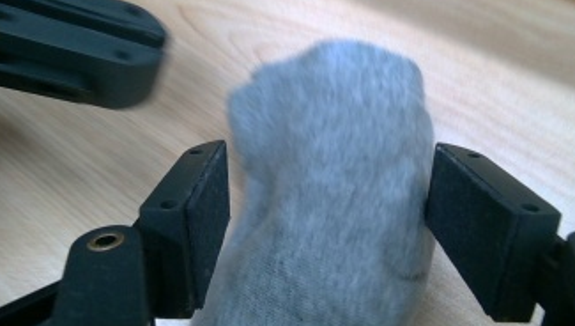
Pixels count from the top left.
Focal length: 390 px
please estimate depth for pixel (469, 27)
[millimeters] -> 152 millimeters from the camera.
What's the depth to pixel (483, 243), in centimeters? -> Approximately 7.0 centimeters.
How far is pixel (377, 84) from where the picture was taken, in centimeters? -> The depth is 9.1 centimeters.
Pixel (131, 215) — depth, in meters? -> About 0.139 meters from the camera.
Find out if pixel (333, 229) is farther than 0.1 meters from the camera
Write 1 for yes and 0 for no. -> 0
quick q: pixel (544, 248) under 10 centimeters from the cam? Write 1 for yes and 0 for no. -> 1
